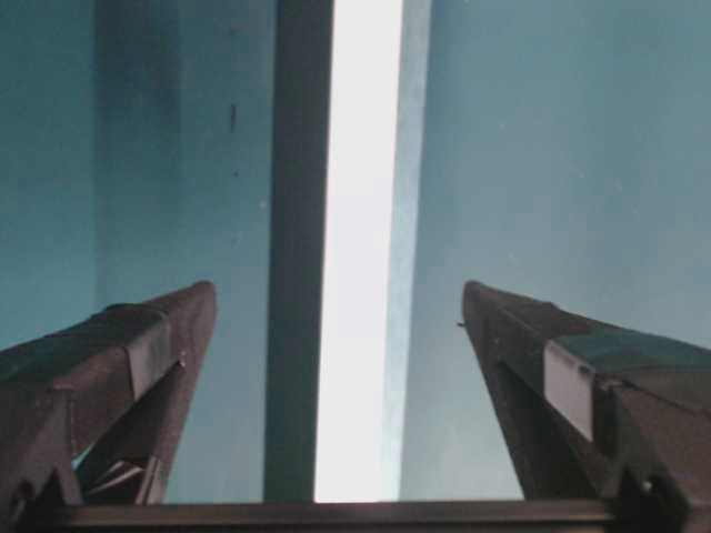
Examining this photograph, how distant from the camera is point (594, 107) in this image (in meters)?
0.19

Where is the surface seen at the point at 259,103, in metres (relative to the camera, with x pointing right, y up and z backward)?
(-0.021, 0.041, -0.181)

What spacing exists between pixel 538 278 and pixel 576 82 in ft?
0.18

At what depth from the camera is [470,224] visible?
198 mm

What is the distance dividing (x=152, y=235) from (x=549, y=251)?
0.11 m

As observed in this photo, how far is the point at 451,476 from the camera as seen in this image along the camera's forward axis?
0.677ft

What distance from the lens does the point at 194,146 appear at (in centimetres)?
18.4

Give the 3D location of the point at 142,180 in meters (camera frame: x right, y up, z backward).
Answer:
(-0.052, 0.022, -0.186)

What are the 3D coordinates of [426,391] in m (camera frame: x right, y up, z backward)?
(0.024, -0.037, -0.203)

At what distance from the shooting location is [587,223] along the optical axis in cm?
19.9

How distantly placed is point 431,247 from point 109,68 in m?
0.10

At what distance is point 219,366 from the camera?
0.627 ft

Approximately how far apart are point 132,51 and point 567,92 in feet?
0.38

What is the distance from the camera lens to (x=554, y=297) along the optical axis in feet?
0.66

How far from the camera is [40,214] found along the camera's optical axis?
18.6cm

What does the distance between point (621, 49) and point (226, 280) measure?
0.12m

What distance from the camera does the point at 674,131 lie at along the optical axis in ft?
0.64

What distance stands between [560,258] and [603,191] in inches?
0.87
